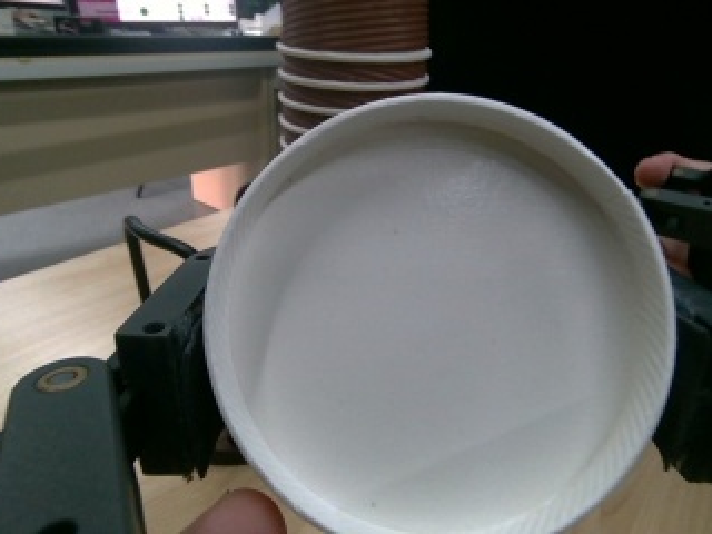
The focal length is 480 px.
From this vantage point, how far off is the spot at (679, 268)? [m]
It's about 0.217 m away.

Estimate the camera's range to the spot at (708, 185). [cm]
21.6 cm, roughly.

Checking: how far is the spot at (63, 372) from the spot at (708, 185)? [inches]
10.1 in or so.

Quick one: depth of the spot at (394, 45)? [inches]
Somewhere near 9.9 in.

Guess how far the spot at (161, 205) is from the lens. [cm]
It's 233.2 cm away.

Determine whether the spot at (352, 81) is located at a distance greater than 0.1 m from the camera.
Yes

